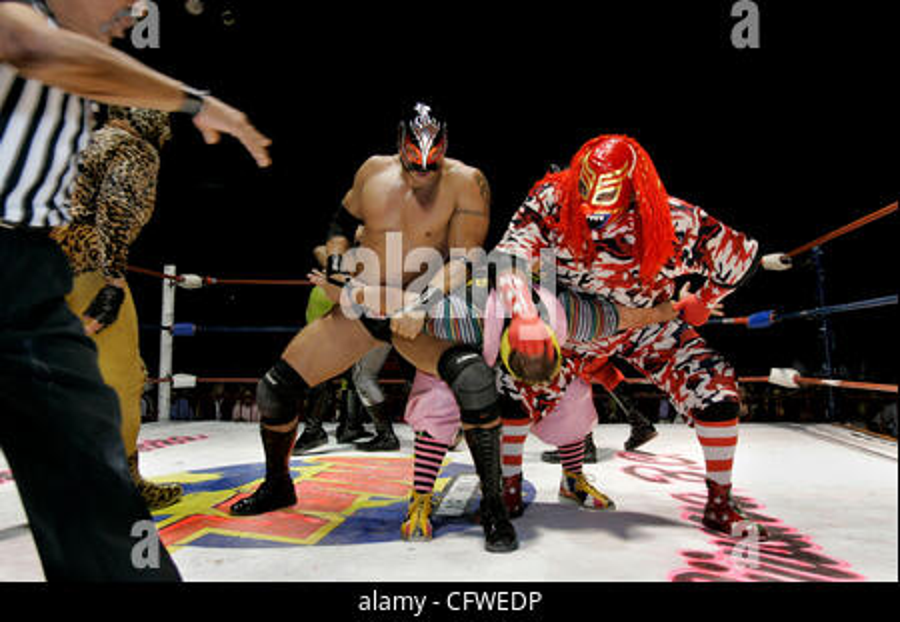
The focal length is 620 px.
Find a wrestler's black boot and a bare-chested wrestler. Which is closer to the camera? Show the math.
Wrestler's black boot: pixel (491, 491), depth ~ 186.3 cm
Bare-chested wrestler: pixel (395, 309), depth ~ 214.6 cm
Depths: 186.3 < 214.6
Answer: wrestler's black boot
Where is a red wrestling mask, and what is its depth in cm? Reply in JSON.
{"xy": [611, 197], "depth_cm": 193.3}
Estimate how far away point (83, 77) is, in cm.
106.1
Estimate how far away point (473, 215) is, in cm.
232.0
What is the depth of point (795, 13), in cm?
183.5
